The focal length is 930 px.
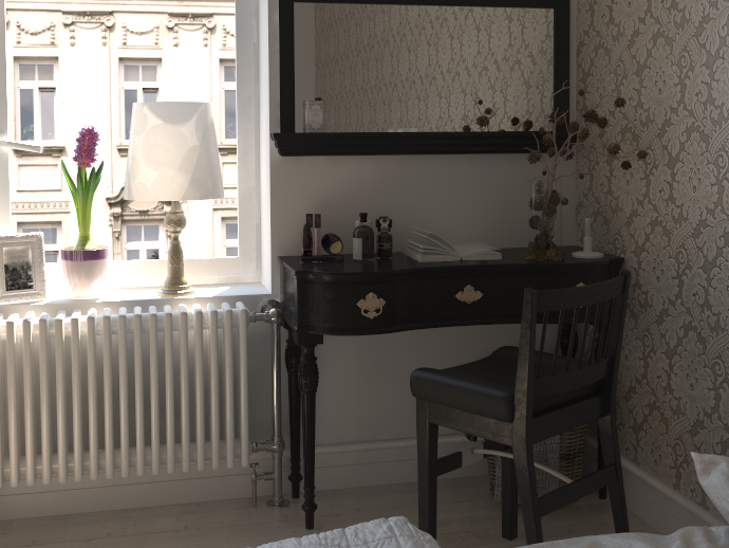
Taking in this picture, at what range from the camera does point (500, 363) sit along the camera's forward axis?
2.75m

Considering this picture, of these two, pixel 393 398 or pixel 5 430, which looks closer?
pixel 5 430

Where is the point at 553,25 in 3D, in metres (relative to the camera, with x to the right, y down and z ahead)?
(0.68, -0.89, 3.30)

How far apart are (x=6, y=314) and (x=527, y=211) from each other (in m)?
1.74

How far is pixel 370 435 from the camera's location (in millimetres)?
3355

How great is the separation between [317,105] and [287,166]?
0.23m

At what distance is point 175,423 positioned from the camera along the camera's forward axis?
318 cm

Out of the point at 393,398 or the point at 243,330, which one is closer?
the point at 243,330

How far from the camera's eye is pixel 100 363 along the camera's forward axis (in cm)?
309

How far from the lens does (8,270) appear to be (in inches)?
119

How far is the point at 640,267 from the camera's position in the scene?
9.88 feet

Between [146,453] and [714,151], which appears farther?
[146,453]

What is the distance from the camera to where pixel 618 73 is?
10.0ft

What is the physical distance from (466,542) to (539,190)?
113 cm

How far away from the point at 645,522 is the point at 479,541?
0.56m

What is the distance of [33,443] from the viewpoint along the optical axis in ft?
9.59

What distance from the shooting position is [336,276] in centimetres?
281

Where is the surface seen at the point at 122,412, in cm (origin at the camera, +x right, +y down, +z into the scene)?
(-76, 43, 297)

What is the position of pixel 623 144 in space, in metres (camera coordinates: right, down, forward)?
(0.85, -0.43, 3.06)

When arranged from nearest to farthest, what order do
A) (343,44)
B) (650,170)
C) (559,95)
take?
(650,170)
(343,44)
(559,95)

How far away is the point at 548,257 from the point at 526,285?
14 cm

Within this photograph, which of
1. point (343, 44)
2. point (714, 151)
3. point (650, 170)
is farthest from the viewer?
point (343, 44)

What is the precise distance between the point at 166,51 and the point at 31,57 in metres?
0.46
